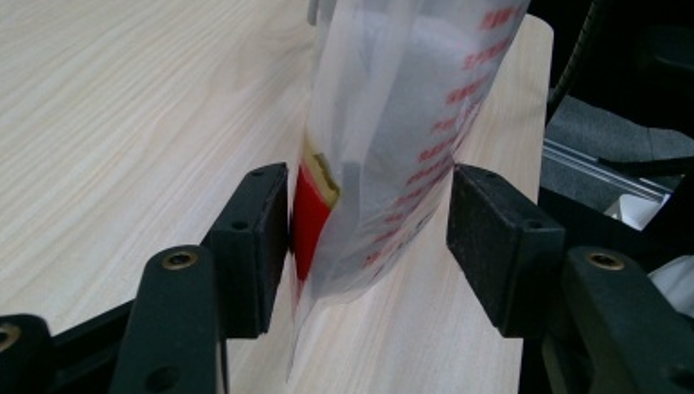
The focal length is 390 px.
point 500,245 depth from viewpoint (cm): 8.5
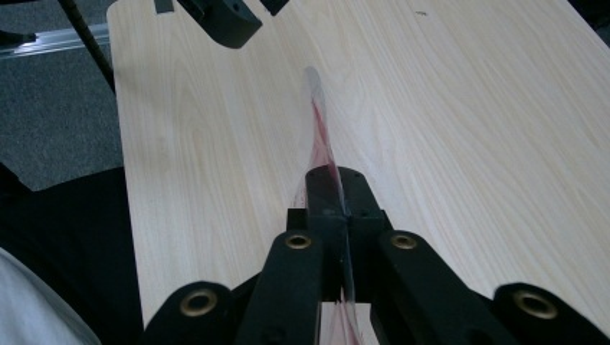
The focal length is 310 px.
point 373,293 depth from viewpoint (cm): 7.8
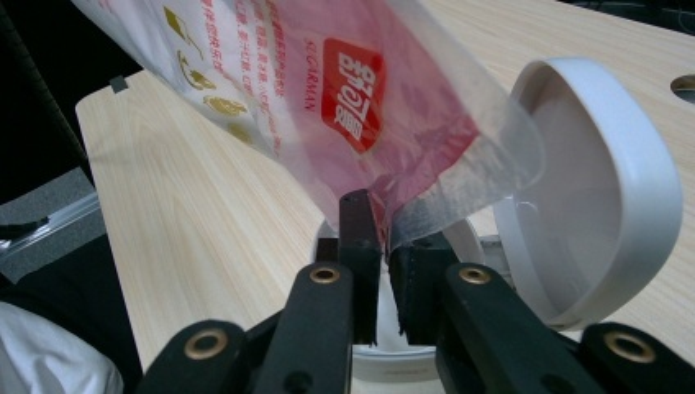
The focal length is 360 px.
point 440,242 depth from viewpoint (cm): 8.3
